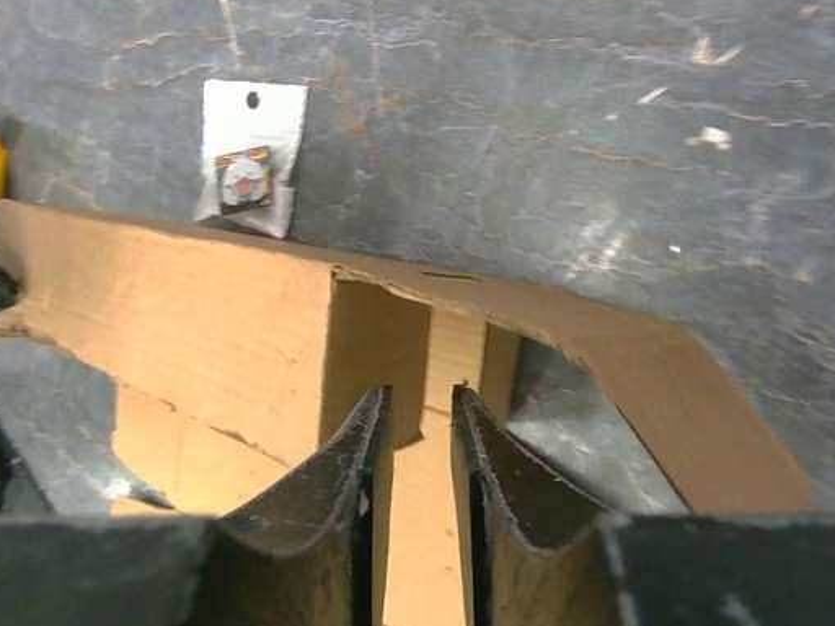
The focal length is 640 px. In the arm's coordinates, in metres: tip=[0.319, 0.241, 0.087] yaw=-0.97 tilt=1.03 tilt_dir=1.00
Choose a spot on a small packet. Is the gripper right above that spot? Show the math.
Small packet: pixel (253, 119)
Spot straight below the gripper: (541, 384)
Offset right in the picture ≈ -0.133 m
Offset up in the picture ≈ 0.114 m
Picture right, in the arm's axes = (cos(yaw), sin(yaw)) = (cos(-0.97), sin(-0.97)) = (0.565, -0.825)
Picture up, in the arm's axes = (-sin(yaw), cos(yaw)) = (0.825, 0.565)
Move = offset right × picture right + offset up × picture up = -0.133 × (0.565, -0.825) + 0.114 × (0.825, 0.565) = (0.019, 0.174) m
Goal = tip + move = (0.319, 0.241) + (0.019, 0.174) = (0.338, 0.415) m
Length of the move = √(0.019² + 0.174²) = 0.175 m
Lined up (within 0.02 m)? 0.175 ≥ 0.02, so no
